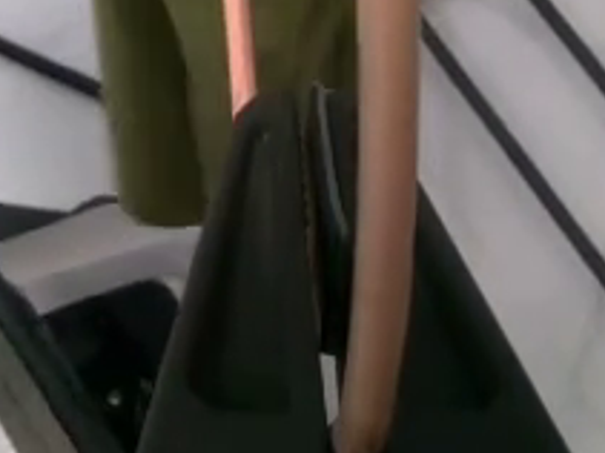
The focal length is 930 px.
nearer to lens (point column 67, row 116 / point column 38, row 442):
point column 38, row 442
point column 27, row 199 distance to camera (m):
1.067
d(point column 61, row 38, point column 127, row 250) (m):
0.421
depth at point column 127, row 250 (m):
0.800
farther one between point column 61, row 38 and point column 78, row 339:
point column 61, row 38
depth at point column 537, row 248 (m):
1.076
